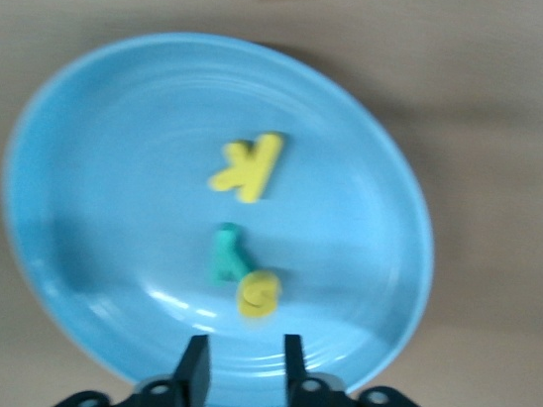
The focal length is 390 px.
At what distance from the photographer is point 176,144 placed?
0.562ft

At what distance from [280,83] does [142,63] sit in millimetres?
54

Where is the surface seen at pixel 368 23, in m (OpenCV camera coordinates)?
(0.036, -0.068, 0.145)

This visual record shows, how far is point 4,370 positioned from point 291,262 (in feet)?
0.794

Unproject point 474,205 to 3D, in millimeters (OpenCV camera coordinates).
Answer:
(88, 1, 166)

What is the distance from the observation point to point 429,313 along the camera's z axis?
19.3cm

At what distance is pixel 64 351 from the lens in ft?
0.835

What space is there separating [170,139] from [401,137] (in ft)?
0.326

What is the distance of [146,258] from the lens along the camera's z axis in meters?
0.201

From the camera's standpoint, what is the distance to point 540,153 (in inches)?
6.03

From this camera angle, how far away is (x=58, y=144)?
17.0cm

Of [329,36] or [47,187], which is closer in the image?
[329,36]

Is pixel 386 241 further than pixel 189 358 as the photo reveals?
Yes

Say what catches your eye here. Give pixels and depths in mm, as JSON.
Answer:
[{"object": "blue plate", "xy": [69, 167], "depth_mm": 178}]

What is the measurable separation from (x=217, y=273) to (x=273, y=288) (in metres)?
0.030

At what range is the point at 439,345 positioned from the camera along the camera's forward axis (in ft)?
0.657

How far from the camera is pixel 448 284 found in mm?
185

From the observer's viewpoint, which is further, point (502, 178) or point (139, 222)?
point (139, 222)
